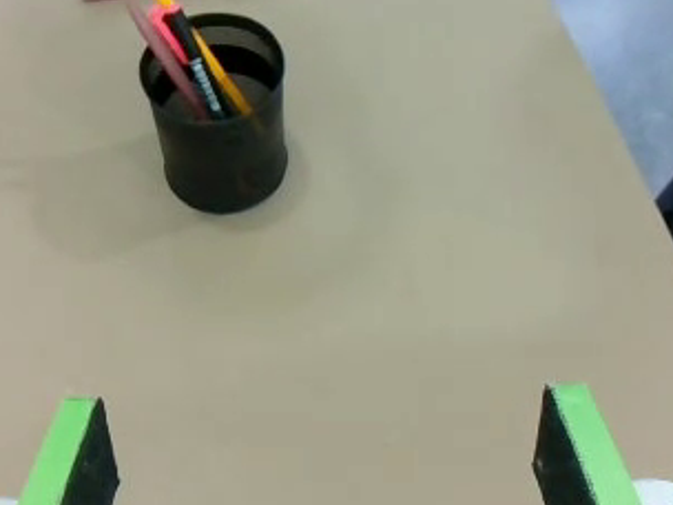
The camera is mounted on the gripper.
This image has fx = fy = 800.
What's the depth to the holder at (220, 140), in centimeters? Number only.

44.2

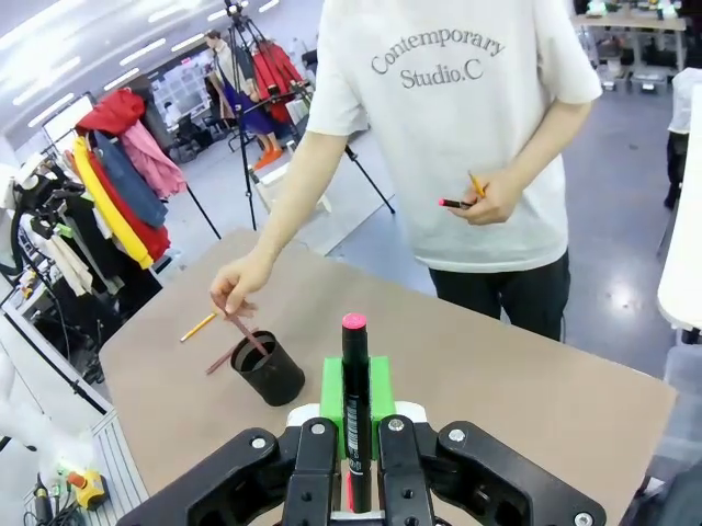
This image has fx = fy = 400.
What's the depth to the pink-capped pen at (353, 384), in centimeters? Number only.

13.8

